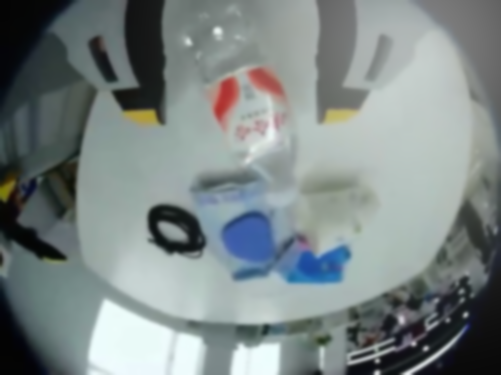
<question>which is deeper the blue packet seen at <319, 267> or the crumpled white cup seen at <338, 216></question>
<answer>The blue packet</answer>
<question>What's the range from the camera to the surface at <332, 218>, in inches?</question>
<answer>5.4 inches</answer>
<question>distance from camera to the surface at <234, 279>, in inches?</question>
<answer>11.5 inches</answer>
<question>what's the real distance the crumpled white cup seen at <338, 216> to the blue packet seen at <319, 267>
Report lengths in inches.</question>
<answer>5.8 inches</answer>
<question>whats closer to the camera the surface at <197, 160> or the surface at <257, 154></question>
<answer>The surface at <257, 154></answer>
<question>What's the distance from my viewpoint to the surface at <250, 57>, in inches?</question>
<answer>4.1 inches</answer>
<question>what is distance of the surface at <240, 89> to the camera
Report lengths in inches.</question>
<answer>3.1 inches</answer>
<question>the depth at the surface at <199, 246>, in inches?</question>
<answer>10.4 inches</answer>
